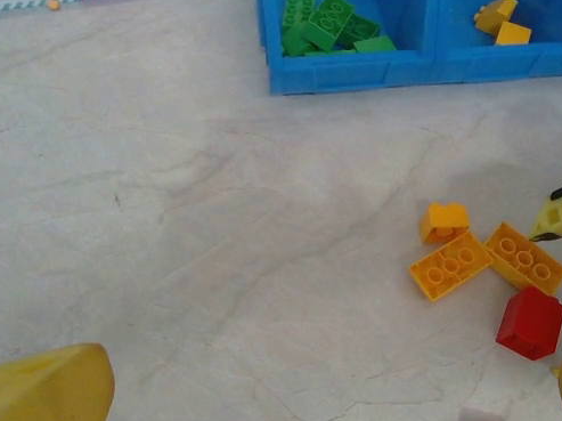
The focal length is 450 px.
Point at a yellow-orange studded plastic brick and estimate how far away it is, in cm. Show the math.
Pixel: (445, 269)
Endpoints: (440, 249), (462, 282)
Apparent span = √((462 - 440)² + (282 - 249)²) = 40 px
Real span ≈ 3.0 cm
Distance from the camera = focal length × real span / apparent span = 450 × 3.0 / 40 = 33.8 cm
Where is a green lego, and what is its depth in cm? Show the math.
Pixel: (328, 19)
Endpoints: (313, 12), (342, 30)
Apparent span = √((342 - 313)² + (30 - 12)²) = 34 px
Real span ≈ 3.4 cm
Distance from the camera = focal length × real span / apparent span = 450 × 3.4 / 34 = 45.0 cm
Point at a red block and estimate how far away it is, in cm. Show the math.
Pixel: (531, 326)
Endpoints: (522, 354), (543, 294)
Apparent span = √((543 - 522)² + (354 - 294)²) = 64 px
Real span ≈ 4.8 cm
Distance from the camera = focal length × real span / apparent span = 450 × 4.8 / 64 = 33.8 cm
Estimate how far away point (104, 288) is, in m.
0.342
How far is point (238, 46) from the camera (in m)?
0.481
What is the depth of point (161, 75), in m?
0.452
